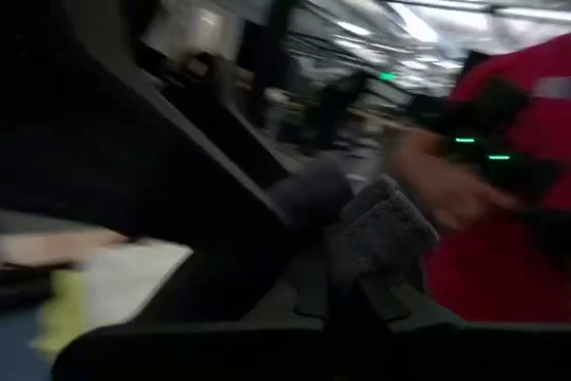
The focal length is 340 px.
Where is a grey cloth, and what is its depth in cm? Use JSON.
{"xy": [384, 237], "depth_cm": 8.6}
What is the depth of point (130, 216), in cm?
8.2
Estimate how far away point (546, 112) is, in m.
0.511
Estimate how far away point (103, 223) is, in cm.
8.2
